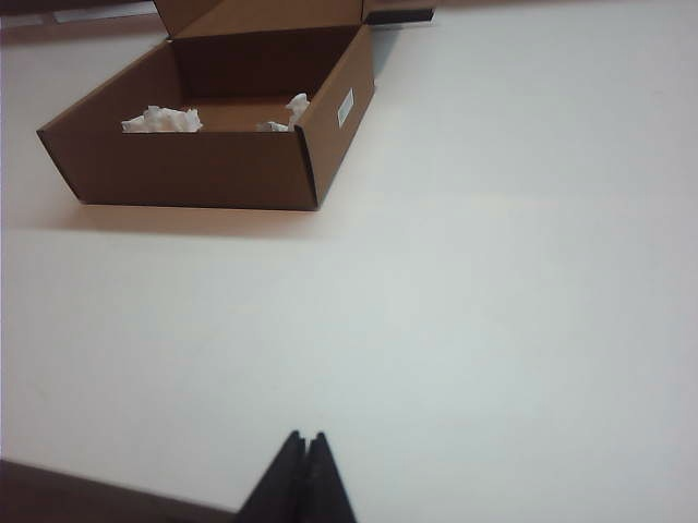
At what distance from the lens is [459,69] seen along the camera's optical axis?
1.561 ft

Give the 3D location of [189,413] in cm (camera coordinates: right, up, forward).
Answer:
(-7.8, -7.2, 23.5)

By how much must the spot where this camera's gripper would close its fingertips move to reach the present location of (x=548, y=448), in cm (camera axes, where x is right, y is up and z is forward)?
(8.6, -3.8, 10.4)

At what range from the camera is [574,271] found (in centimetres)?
26.6

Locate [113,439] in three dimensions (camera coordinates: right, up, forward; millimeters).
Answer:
(-111, -83, 230)

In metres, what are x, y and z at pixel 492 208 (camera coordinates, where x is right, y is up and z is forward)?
(0.087, 0.033, 0.315)

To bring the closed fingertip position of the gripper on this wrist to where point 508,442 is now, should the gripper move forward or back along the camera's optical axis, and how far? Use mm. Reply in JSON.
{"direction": "forward", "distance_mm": 107}

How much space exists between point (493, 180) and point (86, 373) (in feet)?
0.89

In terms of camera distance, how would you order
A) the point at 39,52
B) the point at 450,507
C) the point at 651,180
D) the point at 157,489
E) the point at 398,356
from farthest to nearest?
1. the point at 39,52
2. the point at 651,180
3. the point at 398,356
4. the point at 157,489
5. the point at 450,507

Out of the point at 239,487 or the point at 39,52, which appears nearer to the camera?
the point at 239,487

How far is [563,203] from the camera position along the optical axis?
1.012 feet

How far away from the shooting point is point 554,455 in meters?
0.20

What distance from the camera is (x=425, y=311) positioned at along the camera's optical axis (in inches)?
10.26

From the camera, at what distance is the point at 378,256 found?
29.7cm

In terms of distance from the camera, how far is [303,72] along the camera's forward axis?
46.6 cm

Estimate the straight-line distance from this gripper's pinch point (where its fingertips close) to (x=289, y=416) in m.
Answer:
0.14

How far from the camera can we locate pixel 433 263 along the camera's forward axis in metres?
0.29

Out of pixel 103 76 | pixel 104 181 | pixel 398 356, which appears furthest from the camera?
pixel 103 76

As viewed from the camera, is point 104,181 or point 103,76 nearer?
point 104,181

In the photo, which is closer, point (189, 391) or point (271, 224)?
point (189, 391)

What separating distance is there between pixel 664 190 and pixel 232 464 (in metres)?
0.29

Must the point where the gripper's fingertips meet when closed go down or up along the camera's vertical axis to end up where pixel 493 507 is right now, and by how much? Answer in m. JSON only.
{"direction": "down", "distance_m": 0.055}

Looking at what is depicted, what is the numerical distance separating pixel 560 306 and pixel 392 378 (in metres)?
0.09

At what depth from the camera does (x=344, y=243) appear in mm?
311

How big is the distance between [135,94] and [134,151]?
0.14 metres

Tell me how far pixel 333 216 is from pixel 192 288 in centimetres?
10.1

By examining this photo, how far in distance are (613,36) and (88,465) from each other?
0.54m
